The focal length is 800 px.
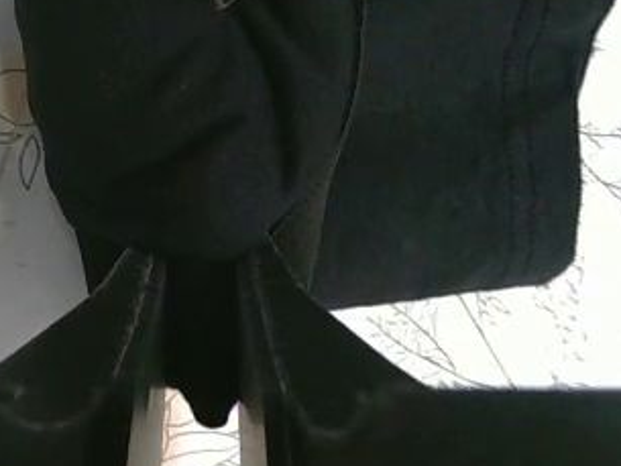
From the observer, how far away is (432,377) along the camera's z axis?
0.213 meters

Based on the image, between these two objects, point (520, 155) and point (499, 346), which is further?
point (499, 346)

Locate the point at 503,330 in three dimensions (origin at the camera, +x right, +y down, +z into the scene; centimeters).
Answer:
(4.9, 2.5, 21.9)

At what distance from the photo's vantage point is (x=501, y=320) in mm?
218

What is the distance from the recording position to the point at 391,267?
0.594 ft

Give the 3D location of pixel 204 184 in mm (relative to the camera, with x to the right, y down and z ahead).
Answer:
(-17, -8, 126)

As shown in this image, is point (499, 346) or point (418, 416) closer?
point (418, 416)

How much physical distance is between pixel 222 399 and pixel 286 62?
0.058 metres

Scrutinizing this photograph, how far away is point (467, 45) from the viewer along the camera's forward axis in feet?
0.546

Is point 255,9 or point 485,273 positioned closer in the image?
point 255,9

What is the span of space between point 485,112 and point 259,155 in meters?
0.065

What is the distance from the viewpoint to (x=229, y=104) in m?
0.126

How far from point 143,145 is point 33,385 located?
0.058m

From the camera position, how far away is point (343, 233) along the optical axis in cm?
17.3

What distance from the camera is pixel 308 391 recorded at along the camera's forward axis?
0.078m

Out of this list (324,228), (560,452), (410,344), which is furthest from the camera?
(410,344)

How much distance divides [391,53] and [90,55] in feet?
0.214

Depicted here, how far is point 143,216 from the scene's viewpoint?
129mm

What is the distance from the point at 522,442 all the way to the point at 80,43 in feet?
0.335

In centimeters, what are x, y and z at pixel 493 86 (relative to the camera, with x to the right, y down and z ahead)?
(3.8, -3.1, 17.2)

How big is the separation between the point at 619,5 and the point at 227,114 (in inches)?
4.92

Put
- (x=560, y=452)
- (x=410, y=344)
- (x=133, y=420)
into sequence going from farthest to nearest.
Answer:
(x=410, y=344), (x=133, y=420), (x=560, y=452)

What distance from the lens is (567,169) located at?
7.32 inches
